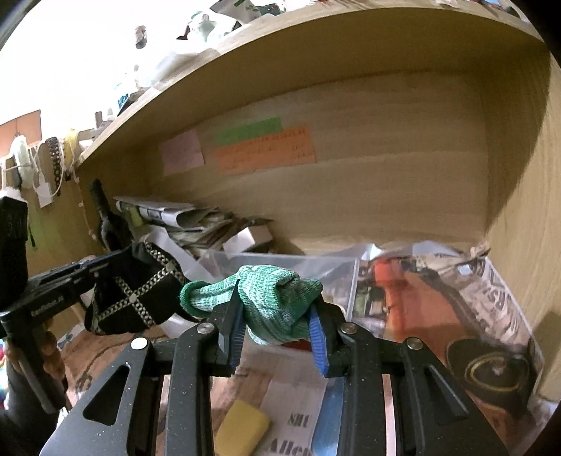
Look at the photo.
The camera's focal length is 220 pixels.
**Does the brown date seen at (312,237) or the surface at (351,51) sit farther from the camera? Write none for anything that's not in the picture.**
none

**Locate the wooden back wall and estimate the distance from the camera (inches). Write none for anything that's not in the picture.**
(370,182), 13 inches

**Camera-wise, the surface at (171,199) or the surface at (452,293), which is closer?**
The closer one is the surface at (452,293).

